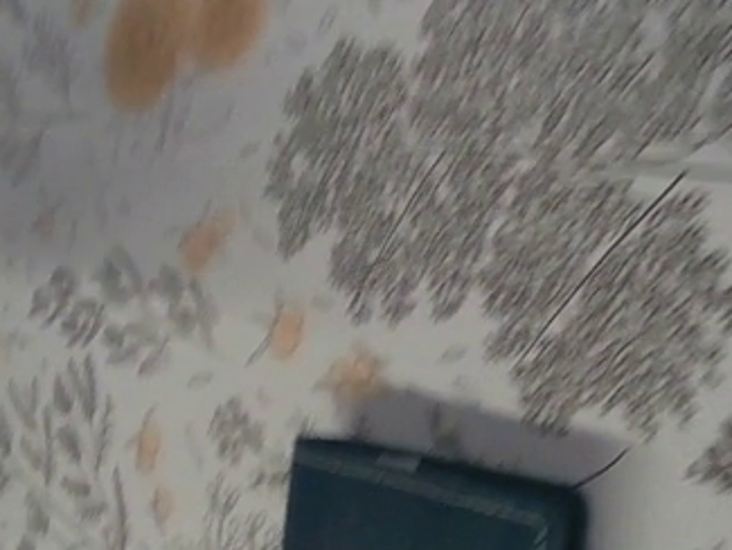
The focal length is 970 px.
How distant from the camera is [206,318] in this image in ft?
0.931

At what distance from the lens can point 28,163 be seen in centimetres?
36.6

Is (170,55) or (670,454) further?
(170,55)

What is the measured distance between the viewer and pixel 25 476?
1.125 ft

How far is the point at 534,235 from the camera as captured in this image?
0.208 m

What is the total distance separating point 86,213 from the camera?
1.093ft

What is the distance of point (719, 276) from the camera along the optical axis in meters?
0.178

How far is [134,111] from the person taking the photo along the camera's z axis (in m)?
0.321

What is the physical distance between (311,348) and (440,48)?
0.082 metres

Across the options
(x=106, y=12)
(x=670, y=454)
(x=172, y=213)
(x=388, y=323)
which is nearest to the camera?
(x=670, y=454)

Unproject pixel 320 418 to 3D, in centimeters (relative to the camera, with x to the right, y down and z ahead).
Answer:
(-1.1, 3.7, 24.6)

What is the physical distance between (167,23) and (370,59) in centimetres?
9.3

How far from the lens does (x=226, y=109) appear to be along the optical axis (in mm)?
288

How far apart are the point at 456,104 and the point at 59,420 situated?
0.184 meters

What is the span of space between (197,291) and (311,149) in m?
0.058

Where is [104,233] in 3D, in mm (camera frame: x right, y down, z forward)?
(-85, -13, 325)

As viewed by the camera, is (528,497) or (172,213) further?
(172,213)

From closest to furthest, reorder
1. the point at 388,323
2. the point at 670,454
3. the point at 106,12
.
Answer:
the point at 670,454 → the point at 388,323 → the point at 106,12

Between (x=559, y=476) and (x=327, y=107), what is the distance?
4.57 inches

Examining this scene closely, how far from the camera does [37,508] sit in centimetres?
33.6

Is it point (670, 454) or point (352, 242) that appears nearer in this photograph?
point (670, 454)

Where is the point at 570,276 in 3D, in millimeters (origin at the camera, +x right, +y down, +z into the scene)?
(43, 0, 200)
